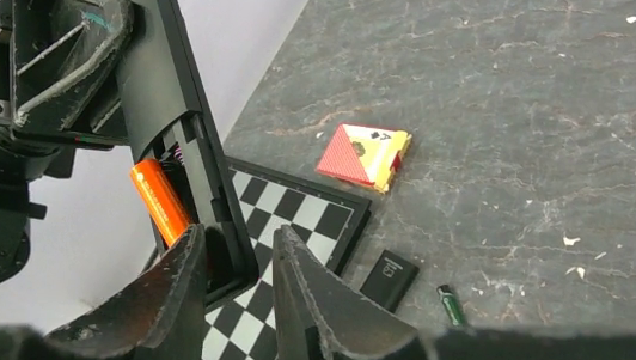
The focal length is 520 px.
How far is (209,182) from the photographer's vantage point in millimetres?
148

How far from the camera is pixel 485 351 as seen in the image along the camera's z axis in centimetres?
3.5

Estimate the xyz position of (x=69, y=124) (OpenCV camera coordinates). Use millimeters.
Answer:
(-110, -24, 216)

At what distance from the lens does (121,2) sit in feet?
0.555

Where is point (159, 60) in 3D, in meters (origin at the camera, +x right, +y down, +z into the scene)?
(-0.053, -0.040, 0.167)

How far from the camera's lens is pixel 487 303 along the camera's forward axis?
0.428 metres

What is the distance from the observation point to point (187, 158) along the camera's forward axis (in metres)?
0.154

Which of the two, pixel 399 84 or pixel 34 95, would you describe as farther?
pixel 399 84

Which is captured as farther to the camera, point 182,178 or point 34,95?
point 34,95

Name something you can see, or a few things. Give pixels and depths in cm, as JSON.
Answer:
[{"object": "orange battery", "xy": [160, 201], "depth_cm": 15.4}, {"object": "remote", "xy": [152, 55], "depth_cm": 17.0}]

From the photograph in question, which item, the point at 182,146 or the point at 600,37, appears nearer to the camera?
the point at 182,146

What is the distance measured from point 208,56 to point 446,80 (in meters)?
0.404

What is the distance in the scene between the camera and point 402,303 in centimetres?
47.1

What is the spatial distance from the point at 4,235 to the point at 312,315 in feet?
0.973

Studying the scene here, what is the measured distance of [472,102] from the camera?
529 mm

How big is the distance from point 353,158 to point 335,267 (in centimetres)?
12.1

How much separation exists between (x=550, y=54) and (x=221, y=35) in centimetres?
49.4

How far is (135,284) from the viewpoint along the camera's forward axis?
9.7 cm
